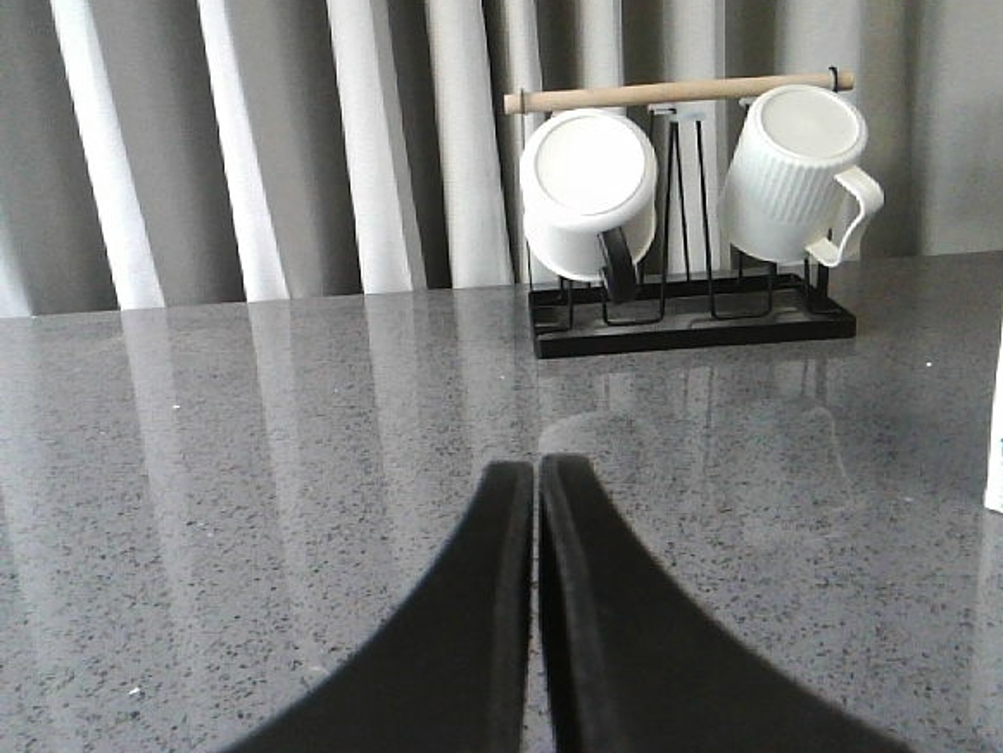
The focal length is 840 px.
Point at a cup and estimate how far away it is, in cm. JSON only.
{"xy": [791, 178], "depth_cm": 54.5}
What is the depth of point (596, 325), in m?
0.647
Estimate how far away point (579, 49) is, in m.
0.751
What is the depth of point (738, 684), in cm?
6.5
